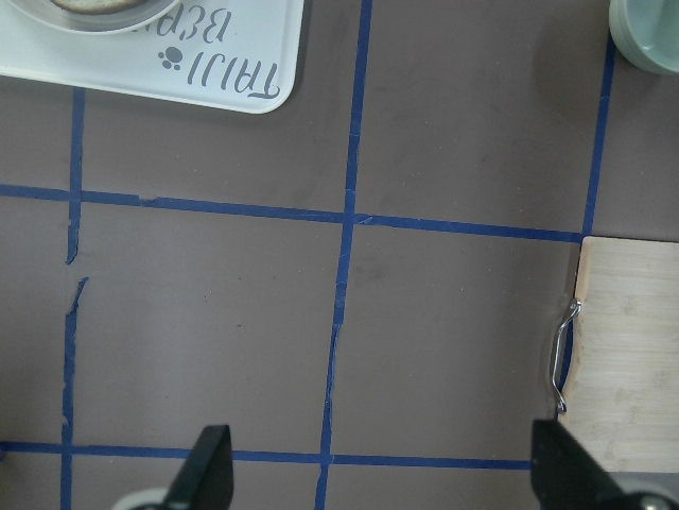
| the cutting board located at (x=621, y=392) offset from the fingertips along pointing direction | 32.7 centimeters |
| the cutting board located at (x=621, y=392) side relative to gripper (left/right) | right |
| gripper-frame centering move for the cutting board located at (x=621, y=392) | right by 26.9 centimeters, down by 11.8 centimeters |
